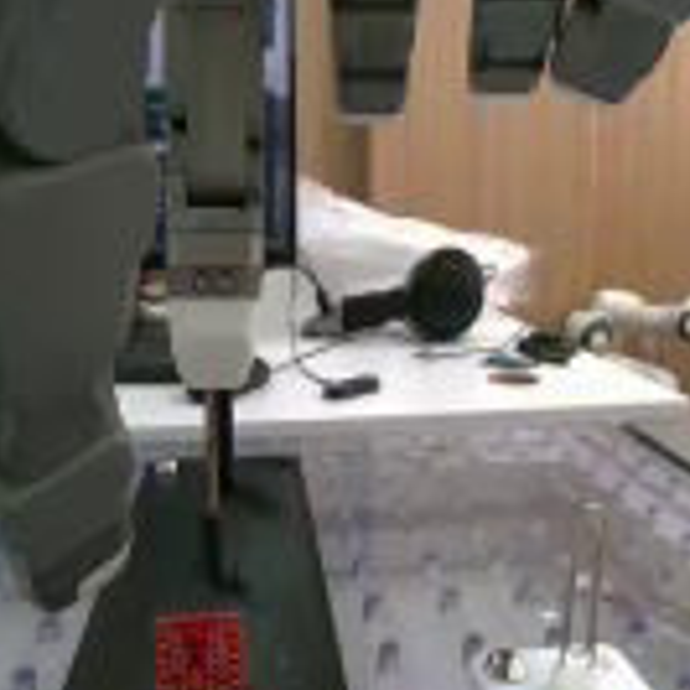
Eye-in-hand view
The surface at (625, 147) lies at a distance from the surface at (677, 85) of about 0.27 m.
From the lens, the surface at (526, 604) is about 0.22 m away.
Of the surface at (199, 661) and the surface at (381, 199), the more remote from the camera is the surface at (381, 199).
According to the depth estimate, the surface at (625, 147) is 2.71 m from the camera.
